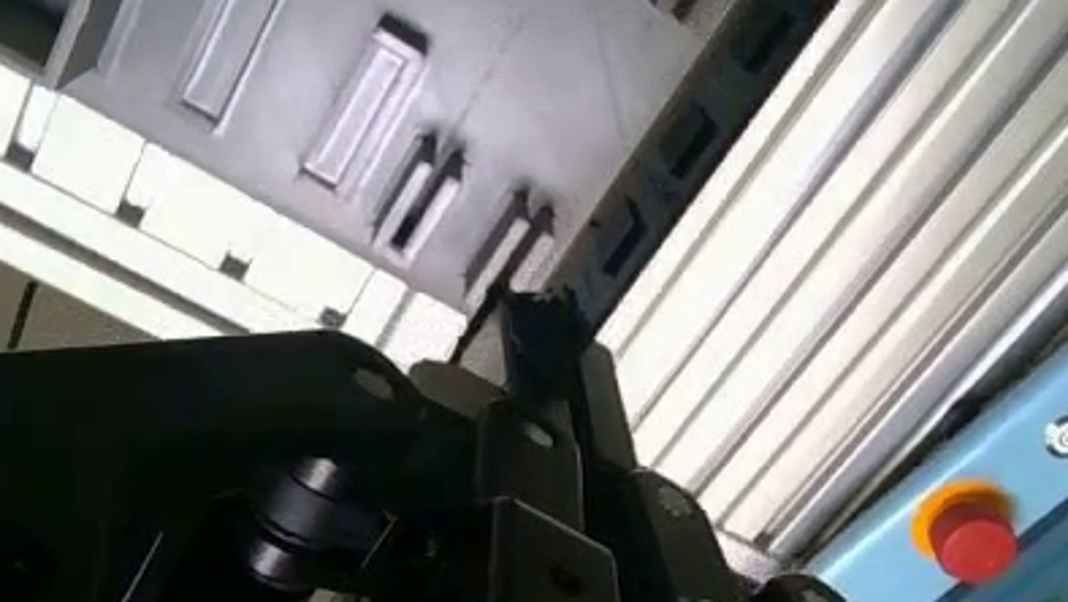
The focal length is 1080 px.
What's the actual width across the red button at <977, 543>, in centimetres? 2.8 centimetres.
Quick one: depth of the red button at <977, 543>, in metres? 0.382 metres.
